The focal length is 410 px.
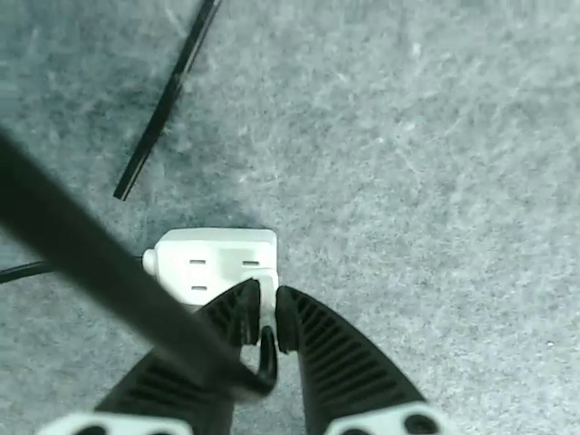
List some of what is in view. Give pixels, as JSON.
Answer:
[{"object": "white two-prong plug", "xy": [265, 313]}]

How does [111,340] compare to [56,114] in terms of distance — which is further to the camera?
[111,340]

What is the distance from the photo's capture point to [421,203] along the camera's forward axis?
0.17 m

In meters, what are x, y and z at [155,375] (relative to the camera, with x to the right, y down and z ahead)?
(-0.031, 0.033, 0.087)

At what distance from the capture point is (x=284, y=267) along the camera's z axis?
7.22 inches

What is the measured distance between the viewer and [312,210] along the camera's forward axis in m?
0.17

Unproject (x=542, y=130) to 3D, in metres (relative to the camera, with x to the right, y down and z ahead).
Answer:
(0.096, -0.035, 0.163)

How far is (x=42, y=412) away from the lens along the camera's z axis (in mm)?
212

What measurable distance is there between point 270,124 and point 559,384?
187 millimetres

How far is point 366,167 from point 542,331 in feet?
0.38

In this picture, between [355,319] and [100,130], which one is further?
[355,319]

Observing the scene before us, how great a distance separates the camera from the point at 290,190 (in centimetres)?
17.2

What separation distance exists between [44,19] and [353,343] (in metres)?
0.16

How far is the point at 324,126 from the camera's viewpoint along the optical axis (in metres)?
0.16

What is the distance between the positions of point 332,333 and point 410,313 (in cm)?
9.7

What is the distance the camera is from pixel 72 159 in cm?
16.9

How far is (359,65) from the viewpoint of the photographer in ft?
0.52

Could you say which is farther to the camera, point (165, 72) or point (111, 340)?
point (111, 340)
